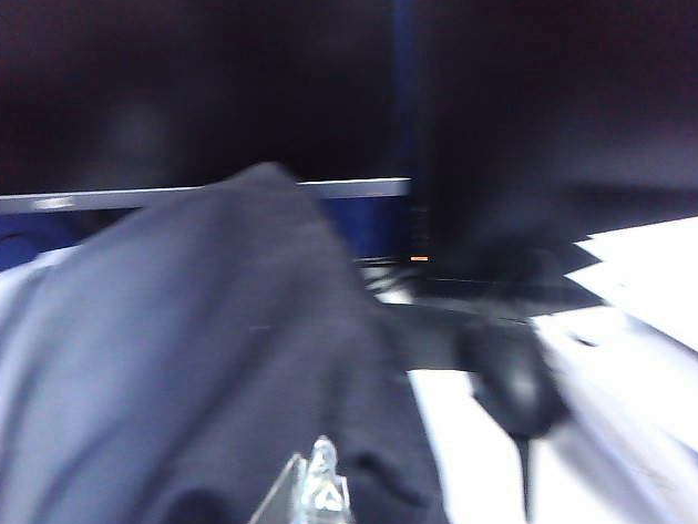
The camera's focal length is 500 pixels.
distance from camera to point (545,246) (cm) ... 46.1
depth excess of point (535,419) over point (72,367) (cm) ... 11.6
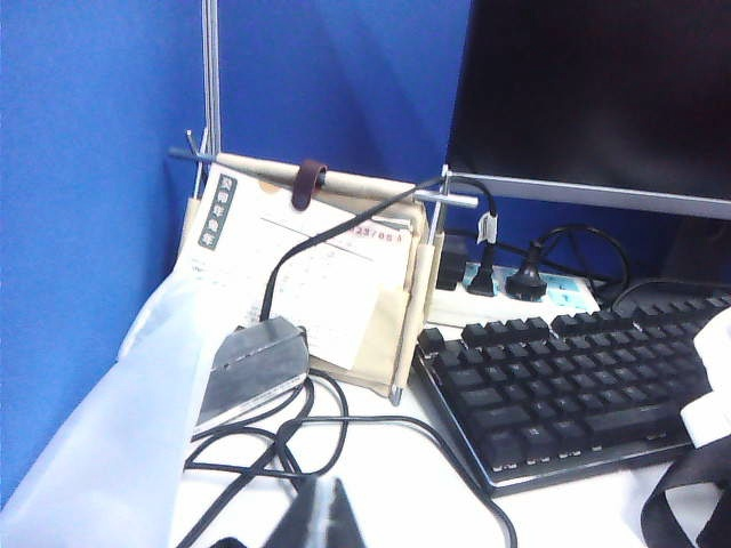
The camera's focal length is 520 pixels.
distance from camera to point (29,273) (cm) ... 25.6
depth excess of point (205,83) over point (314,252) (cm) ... 13.4
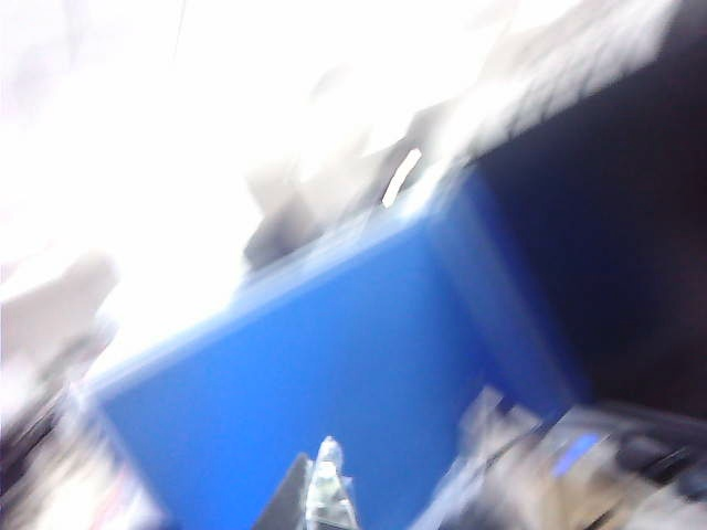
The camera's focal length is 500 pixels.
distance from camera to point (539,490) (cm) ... 57.8
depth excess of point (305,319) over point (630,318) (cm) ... 21.2
